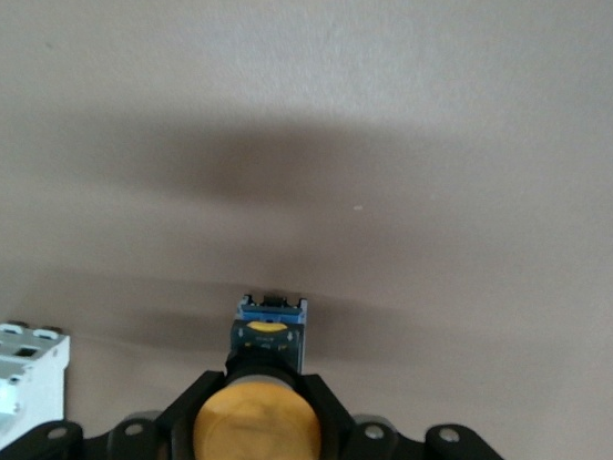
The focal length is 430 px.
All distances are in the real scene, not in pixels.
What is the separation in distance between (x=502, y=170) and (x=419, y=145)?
39 mm

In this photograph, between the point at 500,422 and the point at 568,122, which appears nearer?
the point at 568,122

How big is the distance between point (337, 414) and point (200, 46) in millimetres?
150

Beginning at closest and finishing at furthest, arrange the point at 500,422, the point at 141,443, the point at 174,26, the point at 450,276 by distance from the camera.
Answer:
the point at 141,443 → the point at 174,26 → the point at 450,276 → the point at 500,422

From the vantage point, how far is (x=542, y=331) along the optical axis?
0.213 m

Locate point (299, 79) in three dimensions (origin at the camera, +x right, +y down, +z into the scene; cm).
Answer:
(-0.3, -6.3, 18.1)

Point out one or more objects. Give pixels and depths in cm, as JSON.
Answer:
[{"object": "yellow button", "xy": [257, 437], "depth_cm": 12.5}]

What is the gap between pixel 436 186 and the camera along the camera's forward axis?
194mm

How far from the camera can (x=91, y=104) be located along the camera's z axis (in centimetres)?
18.2

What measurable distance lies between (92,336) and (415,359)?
0.163 m

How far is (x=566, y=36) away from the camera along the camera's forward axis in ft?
0.586

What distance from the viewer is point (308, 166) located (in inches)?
7.50

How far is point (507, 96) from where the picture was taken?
184 millimetres

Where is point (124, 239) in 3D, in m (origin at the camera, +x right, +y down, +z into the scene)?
(-0.085, 0.005, 0.198)

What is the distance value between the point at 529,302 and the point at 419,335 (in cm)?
5.5

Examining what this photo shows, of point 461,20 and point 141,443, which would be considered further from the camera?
point 461,20

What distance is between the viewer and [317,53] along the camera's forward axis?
0.179 metres

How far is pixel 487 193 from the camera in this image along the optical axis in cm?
19.5
